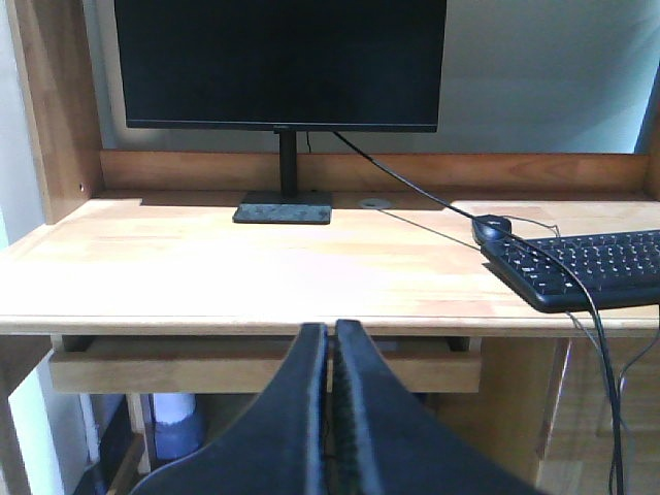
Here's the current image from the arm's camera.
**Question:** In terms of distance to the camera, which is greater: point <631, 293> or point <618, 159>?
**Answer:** point <618, 159>

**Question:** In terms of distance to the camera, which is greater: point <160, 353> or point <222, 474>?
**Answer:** point <160, 353>

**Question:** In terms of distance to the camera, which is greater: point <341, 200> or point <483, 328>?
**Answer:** point <341, 200>

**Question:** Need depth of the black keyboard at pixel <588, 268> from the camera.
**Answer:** Somewhere near 27.0 in.

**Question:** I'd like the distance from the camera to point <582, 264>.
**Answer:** I'd estimate 27.3 in.

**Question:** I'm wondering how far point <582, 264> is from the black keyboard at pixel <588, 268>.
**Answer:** Around 0.4 in.

